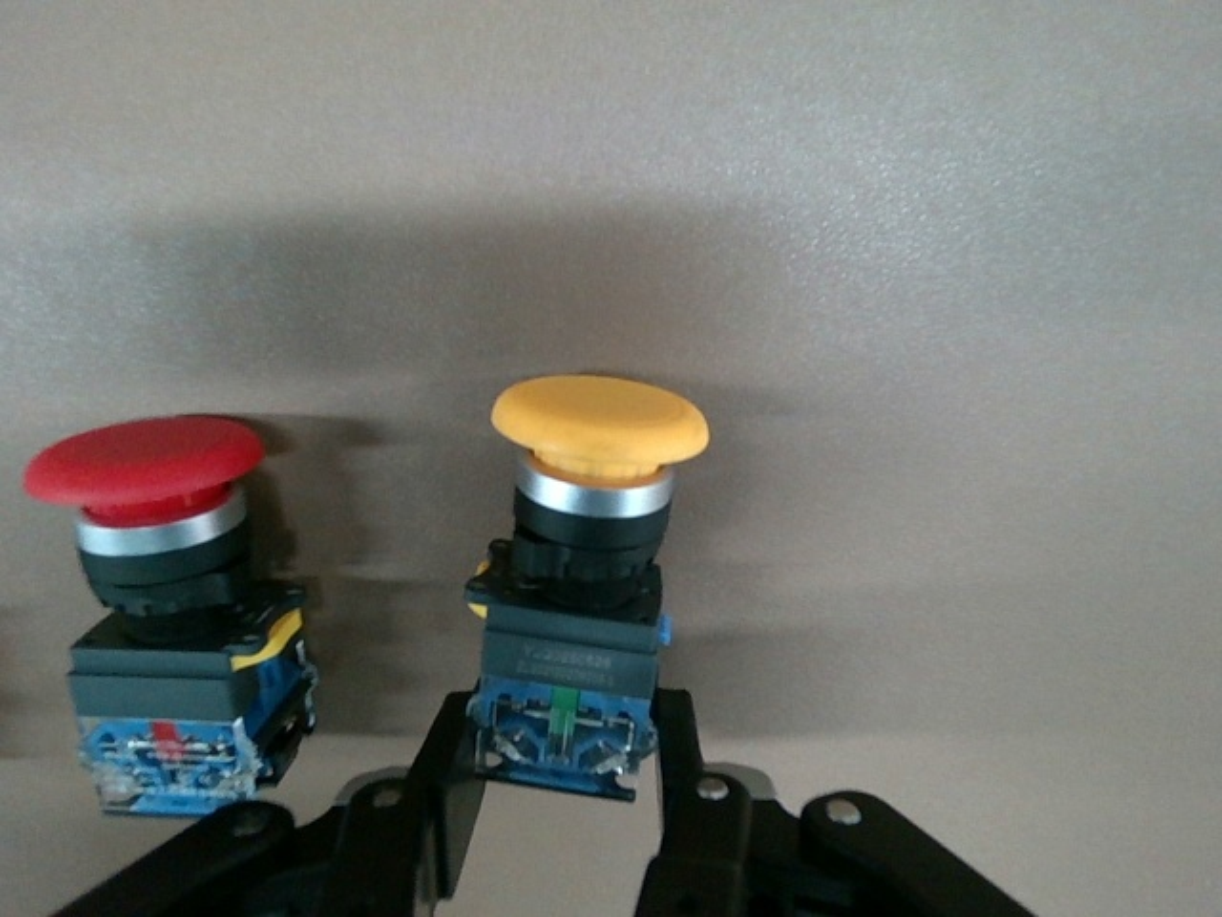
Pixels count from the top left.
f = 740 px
What's the physical length of the yellow button? No need to be exact.

4 cm.

the depth at the yellow button?
A. 133 cm
B. 29 cm
C. 13 cm
D. 62 cm

C.

